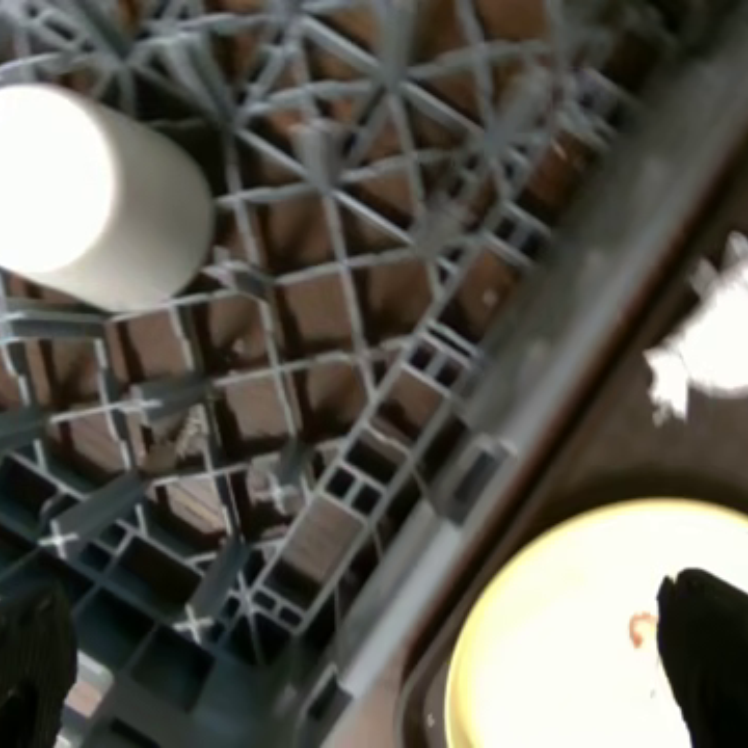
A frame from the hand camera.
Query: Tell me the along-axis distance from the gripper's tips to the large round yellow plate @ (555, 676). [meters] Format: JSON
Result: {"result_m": 0.149}
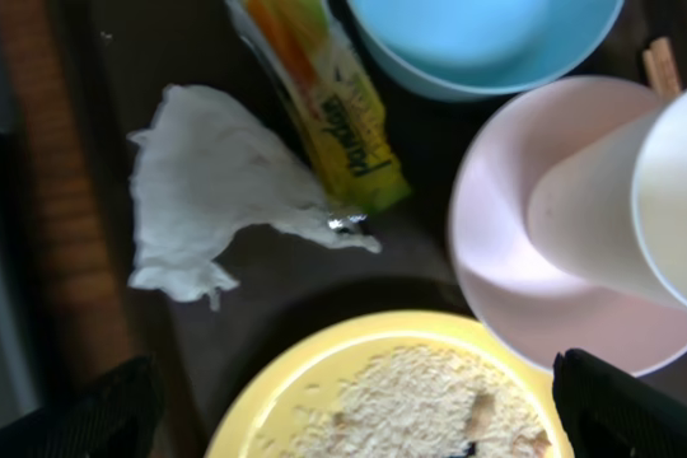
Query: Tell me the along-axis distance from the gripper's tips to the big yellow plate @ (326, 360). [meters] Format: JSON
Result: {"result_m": 0.077}
